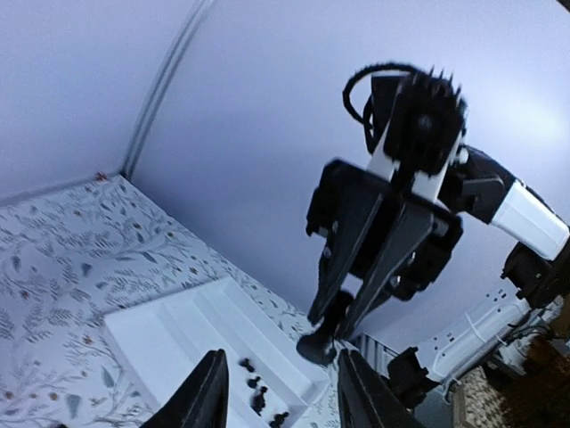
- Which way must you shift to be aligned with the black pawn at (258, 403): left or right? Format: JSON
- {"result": "left"}
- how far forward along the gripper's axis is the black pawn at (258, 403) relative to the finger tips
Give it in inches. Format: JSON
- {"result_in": 6.1}
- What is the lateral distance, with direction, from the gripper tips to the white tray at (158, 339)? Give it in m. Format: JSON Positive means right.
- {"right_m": -0.177}
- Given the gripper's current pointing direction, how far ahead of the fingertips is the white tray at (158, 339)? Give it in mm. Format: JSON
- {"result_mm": 203}
